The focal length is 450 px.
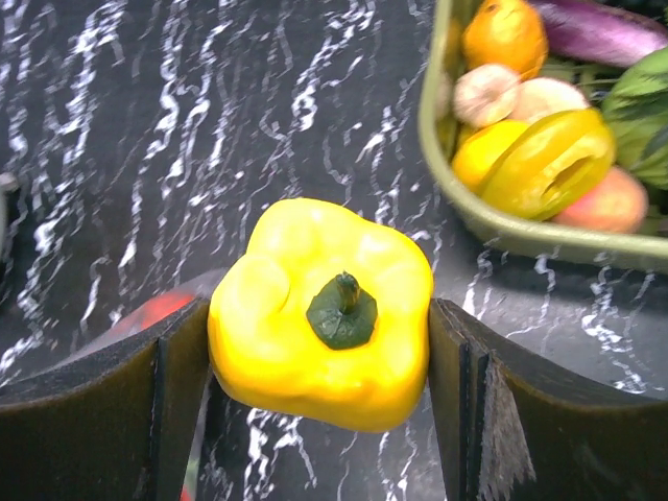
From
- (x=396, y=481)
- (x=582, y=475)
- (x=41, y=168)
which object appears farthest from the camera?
(x=41, y=168)

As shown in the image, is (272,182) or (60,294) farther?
(60,294)

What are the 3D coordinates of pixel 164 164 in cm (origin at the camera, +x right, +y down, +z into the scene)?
(-19.3, -9.8, 52.1)

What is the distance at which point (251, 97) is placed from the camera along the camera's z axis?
19.94 inches

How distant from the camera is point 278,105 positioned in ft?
1.62

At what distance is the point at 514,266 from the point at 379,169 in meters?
0.16

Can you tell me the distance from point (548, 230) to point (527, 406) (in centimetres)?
18.8

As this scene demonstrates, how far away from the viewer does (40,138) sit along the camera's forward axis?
1.907ft

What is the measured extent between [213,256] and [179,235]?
0.164 feet

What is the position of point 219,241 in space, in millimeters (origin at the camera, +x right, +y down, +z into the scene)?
(-121, -9, 482)

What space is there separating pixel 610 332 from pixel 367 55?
0.35 metres

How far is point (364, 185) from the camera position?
45.0 centimetres

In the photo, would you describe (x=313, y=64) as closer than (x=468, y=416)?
No

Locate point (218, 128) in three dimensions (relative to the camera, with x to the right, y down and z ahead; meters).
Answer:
(-0.129, -0.136, 0.510)

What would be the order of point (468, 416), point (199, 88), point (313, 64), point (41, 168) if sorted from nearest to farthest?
point (468, 416), point (313, 64), point (199, 88), point (41, 168)

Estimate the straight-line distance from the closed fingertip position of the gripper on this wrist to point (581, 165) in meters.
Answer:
0.22

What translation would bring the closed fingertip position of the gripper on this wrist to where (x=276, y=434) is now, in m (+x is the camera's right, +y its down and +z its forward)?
(-0.050, 0.155, 0.277)

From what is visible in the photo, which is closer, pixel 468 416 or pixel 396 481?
pixel 468 416

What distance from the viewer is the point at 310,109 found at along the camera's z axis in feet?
1.59

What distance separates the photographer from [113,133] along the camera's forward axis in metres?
0.55

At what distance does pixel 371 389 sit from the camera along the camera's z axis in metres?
0.12

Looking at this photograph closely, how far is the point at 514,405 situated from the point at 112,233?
53.0 centimetres

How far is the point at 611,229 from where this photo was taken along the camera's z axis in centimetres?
30.2

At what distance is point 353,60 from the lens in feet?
1.58

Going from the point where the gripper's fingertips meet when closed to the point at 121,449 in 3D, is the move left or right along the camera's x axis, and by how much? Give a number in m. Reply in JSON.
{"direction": "left", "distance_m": 0.036}

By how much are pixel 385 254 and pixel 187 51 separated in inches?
19.89

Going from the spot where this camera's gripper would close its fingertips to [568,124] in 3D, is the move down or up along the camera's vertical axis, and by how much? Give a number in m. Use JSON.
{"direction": "up", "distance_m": 0.097}
